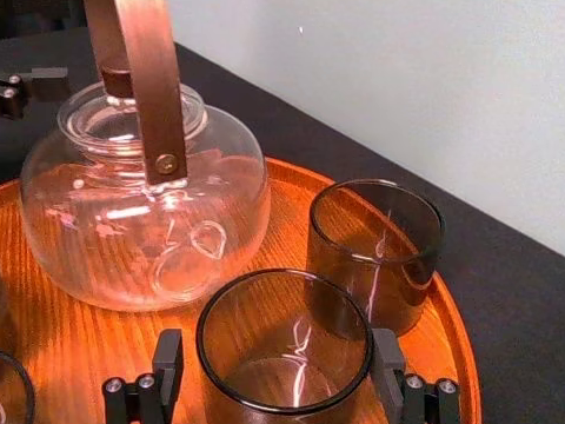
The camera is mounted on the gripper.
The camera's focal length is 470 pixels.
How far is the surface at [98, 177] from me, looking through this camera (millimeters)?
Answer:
224
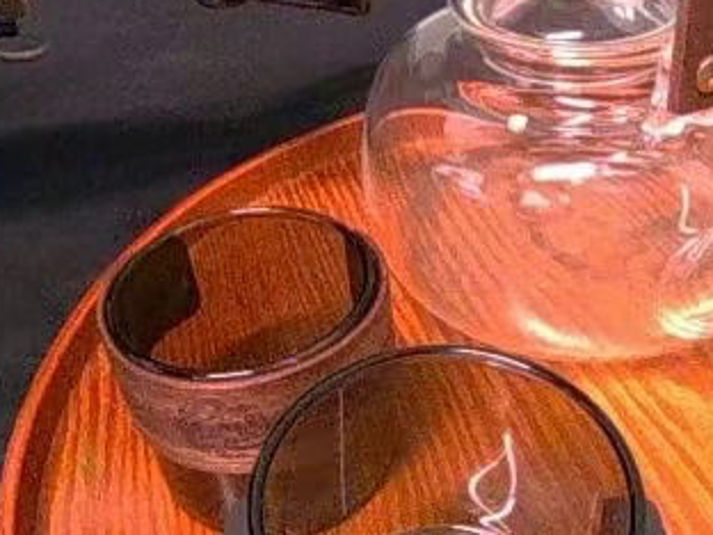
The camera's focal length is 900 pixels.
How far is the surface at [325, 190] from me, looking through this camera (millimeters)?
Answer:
360
